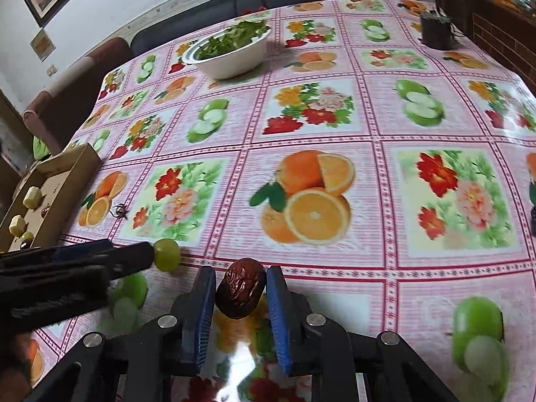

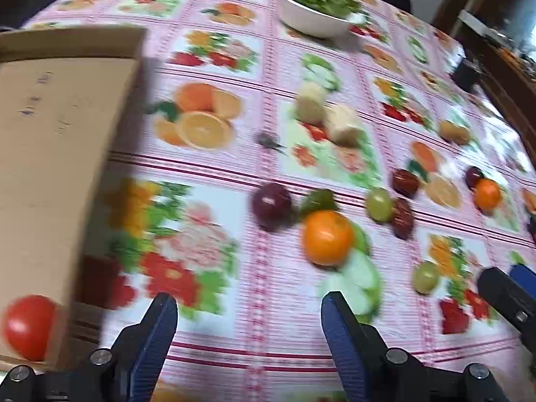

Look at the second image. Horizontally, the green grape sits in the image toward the right.
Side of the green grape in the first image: left.
